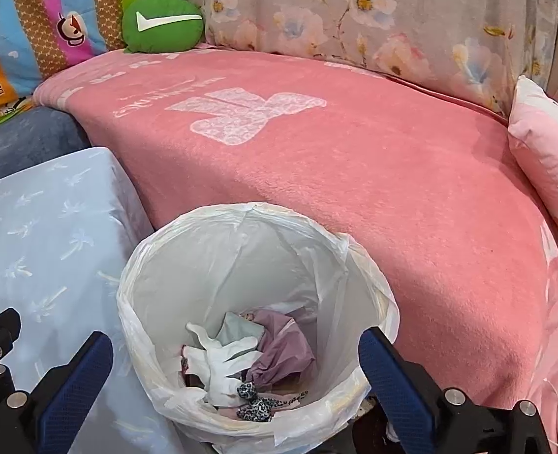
Q1. Need the closer of point (363, 223) and point (78, 315) to the camera.
A1. point (78, 315)

Q2. What's the camera depth reading for point (7, 100) (cm)?
A2. 70.0

Q3. What is the distance between point (412, 239) and point (314, 139), measured point to point (cm)?
A3. 22.1

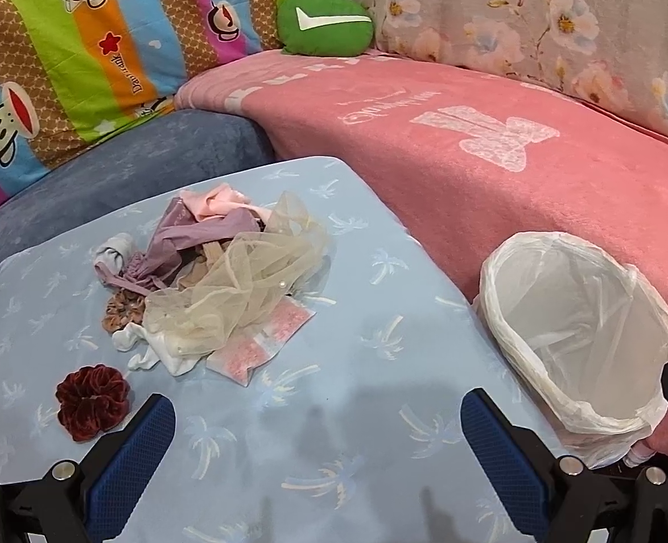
Q4. Need the closer of point (89, 321) and point (236, 70) to the camera.
A4. point (89, 321)

Q5. What's the camera depth reading for point (201, 10) (cm)?
A5. 80.5

Q6. What is the distance between point (89, 321) and point (201, 10), measured point to point (cm)?
A6. 100.3

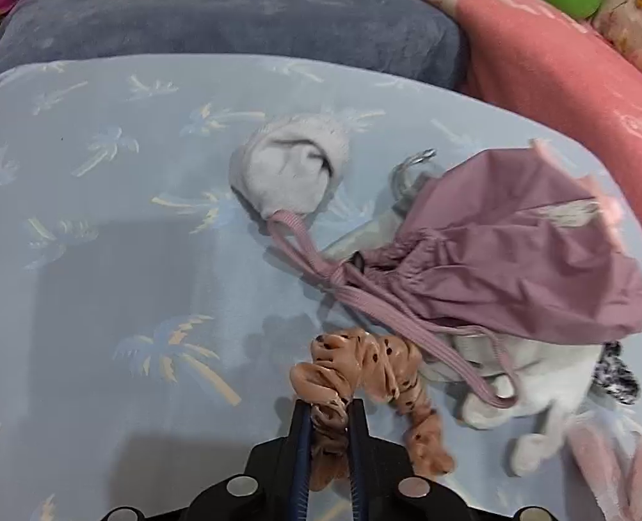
Q7. Need the closer of point (237, 300) and point (234, 483) to the camera.
A7. point (234, 483)

Q8. What's the camera depth reading for point (94, 427) (cm)?
A8. 13.1

Q9. What is the distance between point (185, 388) and point (94, 427), measured point to point (cm)?
A9. 4.4

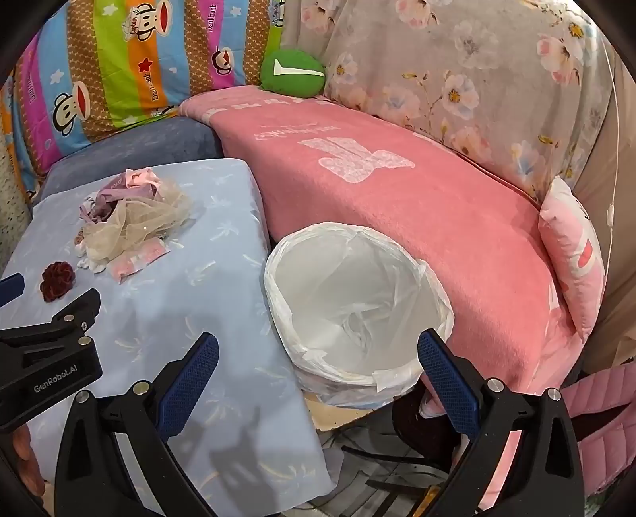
Q10. Need the closer of point (194, 251) and point (398, 96) to the camera.
A10. point (194, 251)

Q11. What's the camera depth reading for point (289, 242) (cm)?
A11. 34.1

Q12. What is the distance between point (194, 251) and point (289, 242), measured point to point (cm)?
A12. 14.0

